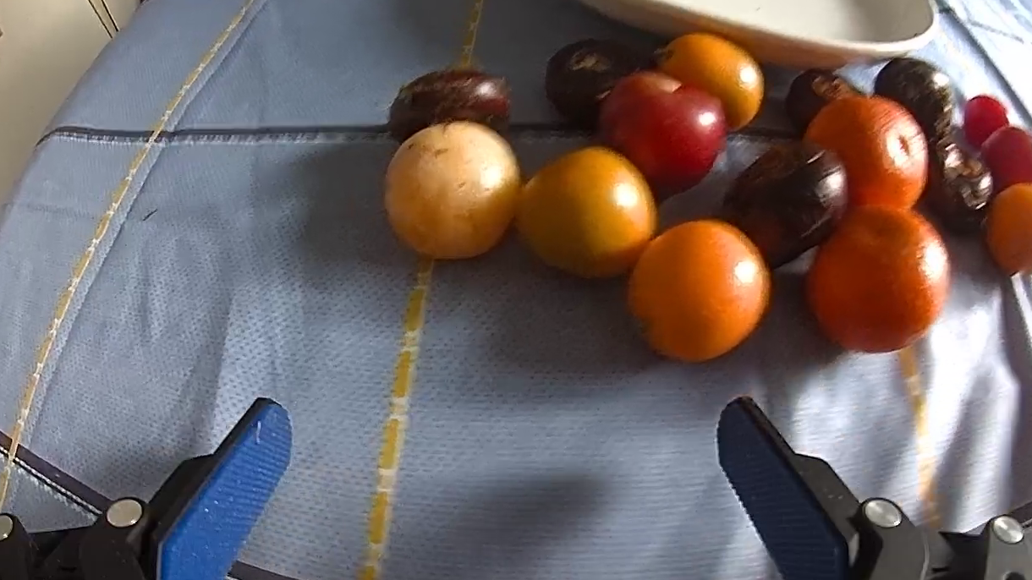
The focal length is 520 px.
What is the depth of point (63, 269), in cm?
17.1
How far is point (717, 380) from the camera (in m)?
0.13
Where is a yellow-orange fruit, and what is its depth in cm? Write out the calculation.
Location: (584, 210)
Opposite edges: (550, 264), (626, 158)
Apparent span = √((626 − 550)² + (264 − 158)²) = 130 px
Actual span ≈ 3.6 cm
Distance = focal length × actual span / apparent span = 520 × 3.6 / 130 = 14.4 cm
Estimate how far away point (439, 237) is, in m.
0.15
